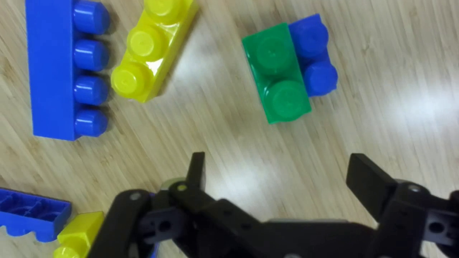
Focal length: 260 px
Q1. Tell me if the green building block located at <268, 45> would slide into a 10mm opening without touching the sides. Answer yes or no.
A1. No

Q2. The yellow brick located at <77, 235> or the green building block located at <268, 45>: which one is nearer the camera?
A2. green building block

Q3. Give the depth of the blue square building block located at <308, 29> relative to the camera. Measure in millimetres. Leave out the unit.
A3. 185

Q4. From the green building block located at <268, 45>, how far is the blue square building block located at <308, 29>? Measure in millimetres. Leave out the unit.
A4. 49

